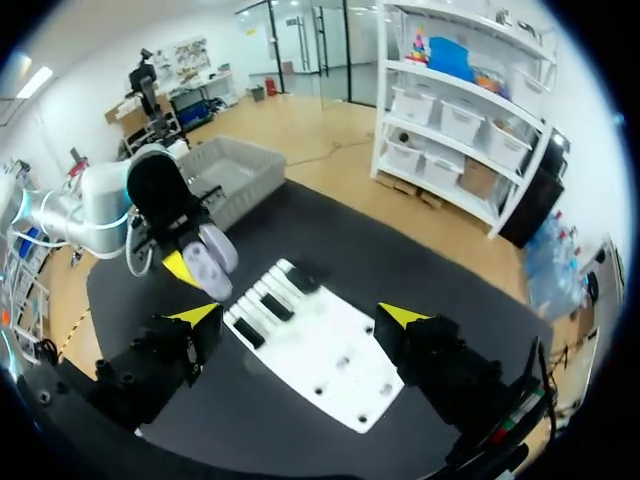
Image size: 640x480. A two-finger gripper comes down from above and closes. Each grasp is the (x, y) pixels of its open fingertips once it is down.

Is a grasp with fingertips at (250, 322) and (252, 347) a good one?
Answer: No

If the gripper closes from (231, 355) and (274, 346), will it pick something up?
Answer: No

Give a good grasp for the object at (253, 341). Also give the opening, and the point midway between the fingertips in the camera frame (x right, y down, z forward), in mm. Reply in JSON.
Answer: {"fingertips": [[242, 343], [260, 325]], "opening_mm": 42, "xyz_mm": [-86, 158, 295]}

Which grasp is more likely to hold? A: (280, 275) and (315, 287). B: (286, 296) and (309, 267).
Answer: B

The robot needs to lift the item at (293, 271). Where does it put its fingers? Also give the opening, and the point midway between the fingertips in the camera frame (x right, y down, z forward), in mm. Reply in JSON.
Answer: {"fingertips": [[293, 295], [312, 274]], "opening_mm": 48, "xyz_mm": [-6, 86, 344]}

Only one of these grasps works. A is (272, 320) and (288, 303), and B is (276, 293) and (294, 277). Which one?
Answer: A

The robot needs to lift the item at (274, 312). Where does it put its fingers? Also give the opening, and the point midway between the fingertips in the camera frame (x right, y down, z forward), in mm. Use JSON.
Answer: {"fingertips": [[270, 320], [287, 301]], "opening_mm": 42, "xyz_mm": [-44, 123, 318]}

